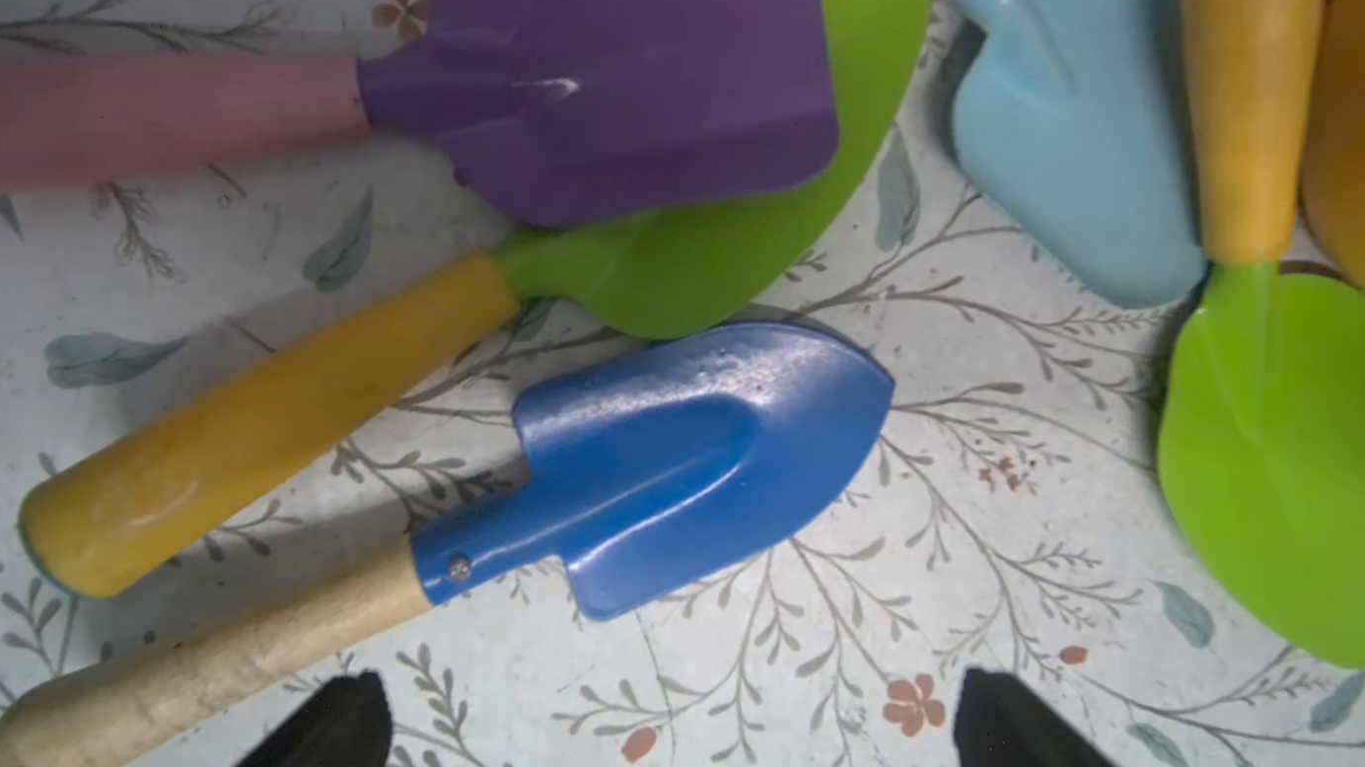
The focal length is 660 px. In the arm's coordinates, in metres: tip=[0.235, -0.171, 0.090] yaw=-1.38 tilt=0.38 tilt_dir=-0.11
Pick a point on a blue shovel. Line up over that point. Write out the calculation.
Blue shovel: at (693, 446)
Spot straight below the gripper: (628, 520)
Gap right in the image ≈ 0.017 m
Gap up in the image ≈ 0.017 m
Image right, in the arm's axes = (cos(yaw), sin(yaw)) = (cos(-1.38), sin(-1.38)) = (0.190, -0.982)
Image up, in the arm's axes = (-sin(yaw), cos(yaw)) = (0.982, 0.190)
Move = gap right * image right + gap up * image up = 0.017 * (0.190, -0.982) + 0.017 * (0.982, 0.190) = (0.020, -0.013) m
New position = tip + move = (0.235, -0.171) + (0.020, -0.013) = (0.255, -0.184) m
Length of the move = sqrt(0.020^2 + (-0.013)^2) = 0.024 m
Lined up already (within 0.02 m)? 0.024 >= 0.02, so no
